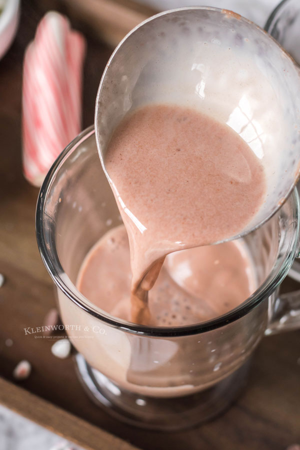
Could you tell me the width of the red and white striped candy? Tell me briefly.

The true width of the red and white striped candy is 2.3 cm.

